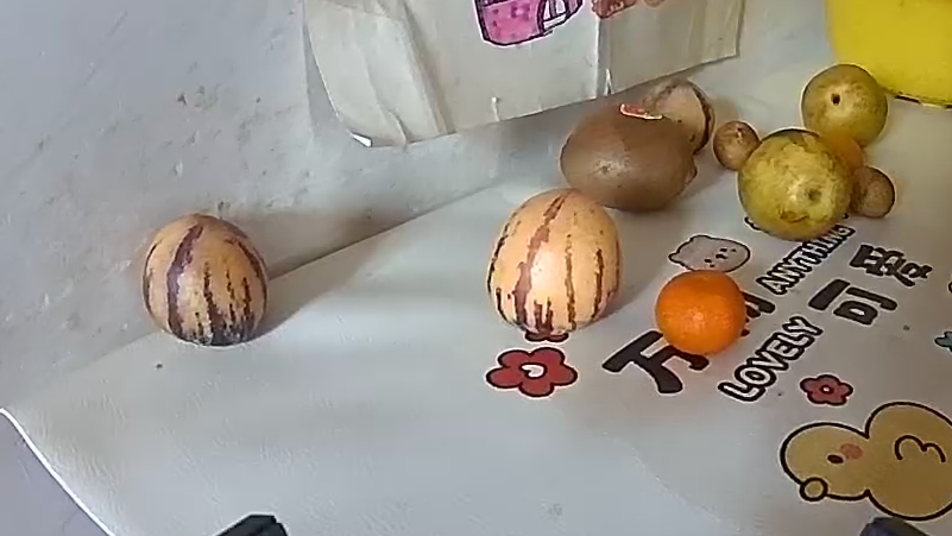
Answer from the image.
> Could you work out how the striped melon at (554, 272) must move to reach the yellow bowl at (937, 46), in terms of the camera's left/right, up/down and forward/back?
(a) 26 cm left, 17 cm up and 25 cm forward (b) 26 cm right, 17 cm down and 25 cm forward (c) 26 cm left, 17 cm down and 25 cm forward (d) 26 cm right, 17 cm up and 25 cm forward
(d) 26 cm right, 17 cm up and 25 cm forward
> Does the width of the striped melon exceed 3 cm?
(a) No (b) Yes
(b) Yes
